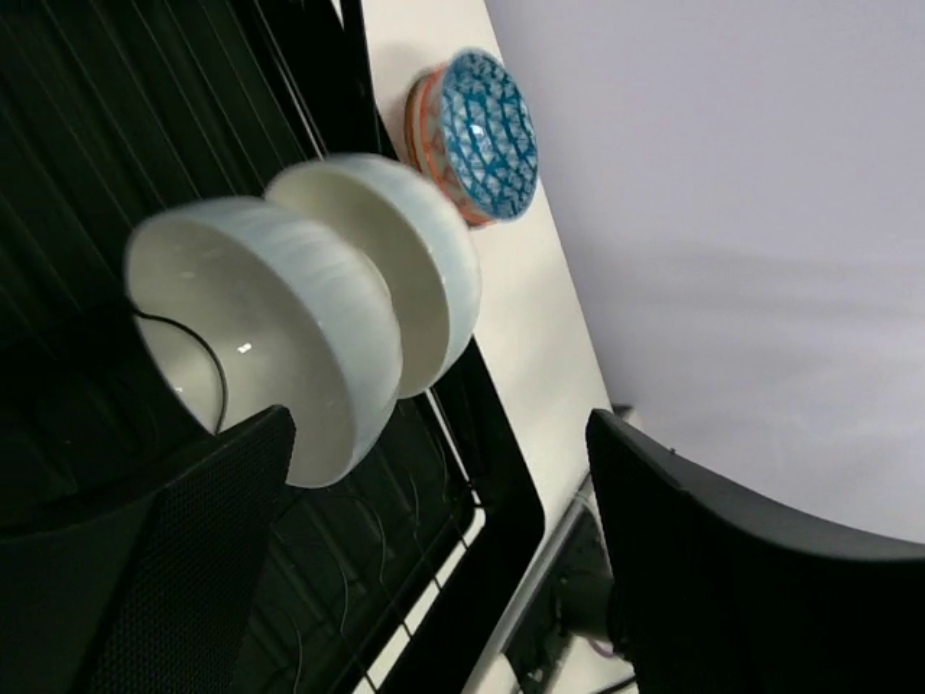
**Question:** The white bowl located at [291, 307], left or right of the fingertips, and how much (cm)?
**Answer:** left 4.8

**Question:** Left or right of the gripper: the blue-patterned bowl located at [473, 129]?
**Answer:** right

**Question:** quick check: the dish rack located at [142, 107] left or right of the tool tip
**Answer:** left

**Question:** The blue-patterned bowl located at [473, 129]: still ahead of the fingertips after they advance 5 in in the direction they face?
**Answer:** Yes

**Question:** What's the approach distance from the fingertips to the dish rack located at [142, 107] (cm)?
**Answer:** 17.3

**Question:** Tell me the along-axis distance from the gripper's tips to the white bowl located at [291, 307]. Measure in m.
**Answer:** 0.042

